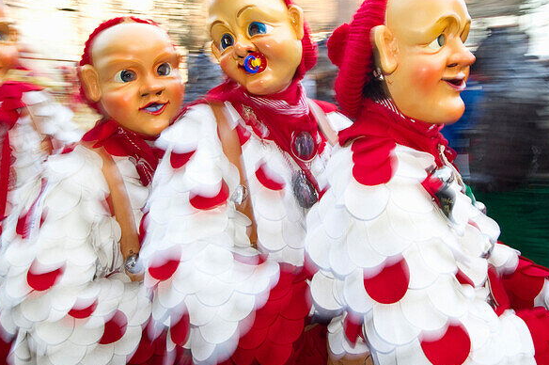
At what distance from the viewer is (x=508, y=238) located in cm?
287

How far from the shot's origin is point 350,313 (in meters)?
1.17

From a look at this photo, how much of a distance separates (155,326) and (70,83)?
1434mm

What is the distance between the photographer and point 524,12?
15.5 feet

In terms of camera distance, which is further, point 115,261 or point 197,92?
point 197,92

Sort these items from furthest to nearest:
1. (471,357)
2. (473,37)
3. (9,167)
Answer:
(473,37)
(9,167)
(471,357)

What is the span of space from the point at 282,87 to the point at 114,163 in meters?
0.60

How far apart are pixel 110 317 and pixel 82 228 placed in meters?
0.27

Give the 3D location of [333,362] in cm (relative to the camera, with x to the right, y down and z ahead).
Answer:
(15, 45, 139)

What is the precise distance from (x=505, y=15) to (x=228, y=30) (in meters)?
4.13

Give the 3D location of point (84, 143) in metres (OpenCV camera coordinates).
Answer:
(-0.60, -0.13, 1.75)

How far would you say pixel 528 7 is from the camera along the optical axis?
469 centimetres

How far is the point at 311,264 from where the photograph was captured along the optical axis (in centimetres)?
130

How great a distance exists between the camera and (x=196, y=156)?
148 cm

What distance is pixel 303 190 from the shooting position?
1.61 m

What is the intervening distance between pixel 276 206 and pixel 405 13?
662 millimetres

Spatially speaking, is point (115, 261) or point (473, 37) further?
point (473, 37)

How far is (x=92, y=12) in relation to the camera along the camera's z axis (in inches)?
212

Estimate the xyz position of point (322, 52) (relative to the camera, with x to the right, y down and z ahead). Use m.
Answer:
(0.47, -1.26, 4.98)

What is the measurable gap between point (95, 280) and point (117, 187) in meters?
0.28

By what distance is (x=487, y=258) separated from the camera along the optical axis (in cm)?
138

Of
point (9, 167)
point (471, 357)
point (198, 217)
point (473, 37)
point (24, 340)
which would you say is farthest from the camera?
point (473, 37)

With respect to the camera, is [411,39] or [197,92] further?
[197,92]
